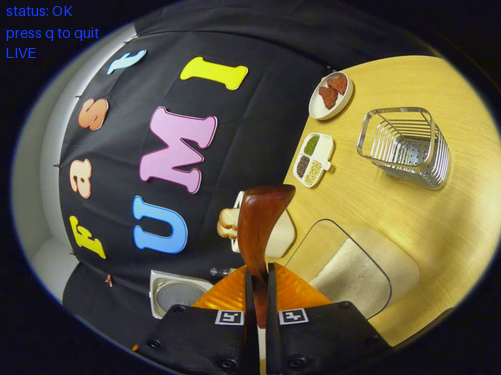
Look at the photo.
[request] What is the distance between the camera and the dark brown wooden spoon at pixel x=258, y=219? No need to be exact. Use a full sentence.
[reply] The dark brown wooden spoon at pixel x=258, y=219 lies at roughly 95 mm from the camera.
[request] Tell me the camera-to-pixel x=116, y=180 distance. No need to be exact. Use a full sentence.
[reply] The range from the camera to pixel x=116, y=180 is 652 mm.
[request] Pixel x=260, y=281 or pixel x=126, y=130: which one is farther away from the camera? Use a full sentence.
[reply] In terms of distance to the camera, between pixel x=260, y=281 and pixel x=126, y=130 the larger belongs to pixel x=126, y=130.
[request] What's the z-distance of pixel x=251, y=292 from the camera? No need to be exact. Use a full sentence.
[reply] The range from the camera to pixel x=251, y=292 is 89 mm.
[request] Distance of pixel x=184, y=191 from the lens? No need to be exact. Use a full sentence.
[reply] The camera sees pixel x=184, y=191 at a depth of 705 mm.
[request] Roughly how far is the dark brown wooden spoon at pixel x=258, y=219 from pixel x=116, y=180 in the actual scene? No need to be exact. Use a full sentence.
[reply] Pixel x=116, y=180 lies at a distance from the dark brown wooden spoon at pixel x=258, y=219 of about 895 mm.
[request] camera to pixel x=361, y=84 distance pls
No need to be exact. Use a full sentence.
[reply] Looking through the camera, pixel x=361, y=84 is about 257 mm away.
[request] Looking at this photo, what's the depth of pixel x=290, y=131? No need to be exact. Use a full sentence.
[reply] Pixel x=290, y=131 appears at a camera distance of 657 mm.
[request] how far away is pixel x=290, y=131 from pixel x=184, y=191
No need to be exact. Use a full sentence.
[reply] The 3D distance between pixel x=184, y=191 and pixel x=290, y=131 comes to 546 mm.
